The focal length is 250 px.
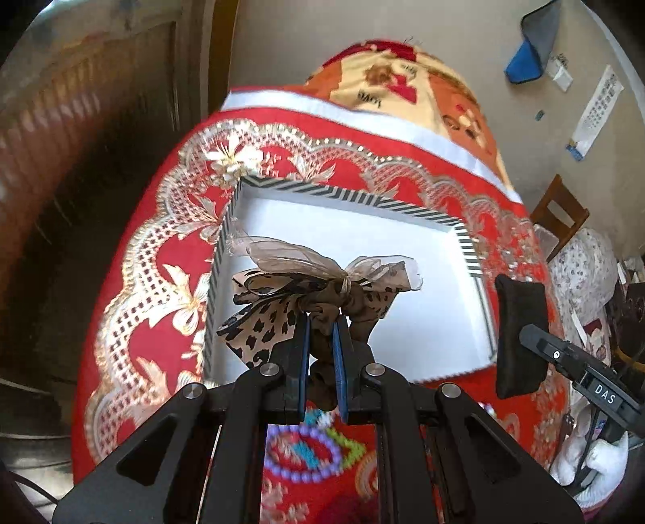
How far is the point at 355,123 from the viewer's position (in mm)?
378

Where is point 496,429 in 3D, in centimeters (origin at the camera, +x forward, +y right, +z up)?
(4.4, 4.9, -4.6)

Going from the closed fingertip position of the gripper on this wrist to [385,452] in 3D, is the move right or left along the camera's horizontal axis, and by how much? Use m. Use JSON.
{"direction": "right", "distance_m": 0.017}

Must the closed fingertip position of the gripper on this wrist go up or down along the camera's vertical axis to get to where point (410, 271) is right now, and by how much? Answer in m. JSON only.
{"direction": "up", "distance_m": 0.030}

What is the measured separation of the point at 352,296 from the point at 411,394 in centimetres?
7.7

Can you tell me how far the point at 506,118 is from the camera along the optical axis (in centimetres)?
55.3

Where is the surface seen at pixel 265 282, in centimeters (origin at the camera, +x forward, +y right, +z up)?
(12.3, -2.7, -0.9)

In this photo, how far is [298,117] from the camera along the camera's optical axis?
1.150 feet

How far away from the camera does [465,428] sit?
48mm

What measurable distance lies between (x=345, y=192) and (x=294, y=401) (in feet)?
0.884

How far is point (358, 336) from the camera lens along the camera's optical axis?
13.8cm

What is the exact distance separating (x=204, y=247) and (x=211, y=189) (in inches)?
3.56

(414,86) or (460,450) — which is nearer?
(460,450)

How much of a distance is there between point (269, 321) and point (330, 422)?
0.401ft

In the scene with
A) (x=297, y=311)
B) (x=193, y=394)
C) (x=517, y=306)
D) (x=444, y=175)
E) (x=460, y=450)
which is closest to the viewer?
(x=460, y=450)

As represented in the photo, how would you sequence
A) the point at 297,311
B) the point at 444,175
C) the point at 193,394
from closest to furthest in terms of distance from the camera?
the point at 193,394 < the point at 297,311 < the point at 444,175

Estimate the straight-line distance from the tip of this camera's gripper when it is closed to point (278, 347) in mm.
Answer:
36

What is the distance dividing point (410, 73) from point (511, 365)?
65.8 cm

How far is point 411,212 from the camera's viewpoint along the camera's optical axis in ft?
1.084

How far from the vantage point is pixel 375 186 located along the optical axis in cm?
35.8

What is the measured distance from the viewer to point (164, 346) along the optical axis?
19.1 centimetres

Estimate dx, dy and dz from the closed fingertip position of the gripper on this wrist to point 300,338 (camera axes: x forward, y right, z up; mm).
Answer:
(-30, -7, 4)

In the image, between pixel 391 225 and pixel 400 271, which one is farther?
pixel 391 225

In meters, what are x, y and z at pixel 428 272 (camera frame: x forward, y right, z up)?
(0.312, 0.147, -0.011)

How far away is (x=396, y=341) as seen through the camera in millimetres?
252

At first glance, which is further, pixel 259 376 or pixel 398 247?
pixel 398 247

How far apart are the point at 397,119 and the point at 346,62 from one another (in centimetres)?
22.7
